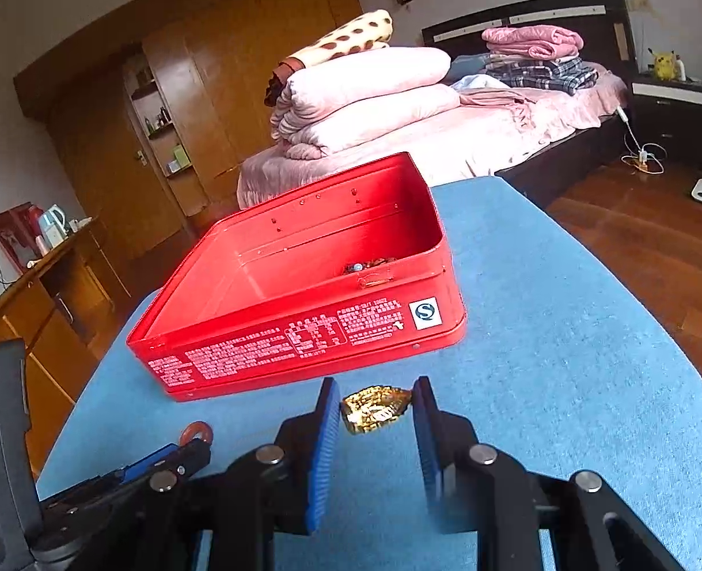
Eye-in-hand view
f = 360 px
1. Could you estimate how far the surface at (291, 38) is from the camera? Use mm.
The camera is 2898 mm from the surface at (291, 38).
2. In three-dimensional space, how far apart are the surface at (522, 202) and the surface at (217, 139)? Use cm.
roughly 329.2 cm
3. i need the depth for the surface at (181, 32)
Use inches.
About 94.6 in from the camera.
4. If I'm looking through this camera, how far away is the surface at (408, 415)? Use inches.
7.0 in, roughly.
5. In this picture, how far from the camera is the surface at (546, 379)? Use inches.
Its depth is about 6.3 in.
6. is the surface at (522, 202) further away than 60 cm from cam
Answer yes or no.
No.
